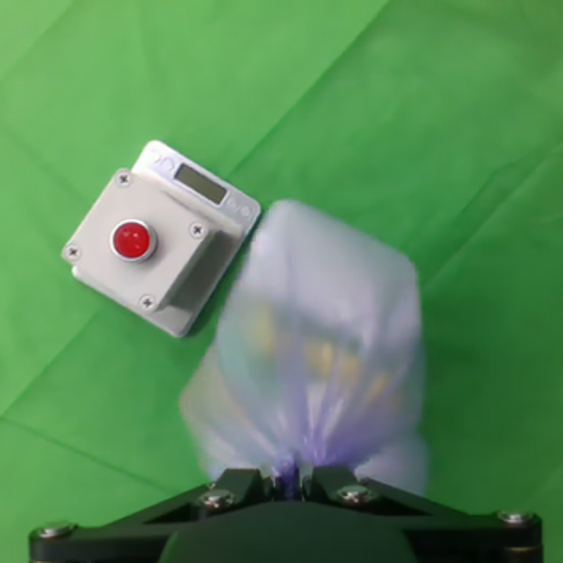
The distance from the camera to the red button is 47.0 cm.
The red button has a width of 2.7 cm.
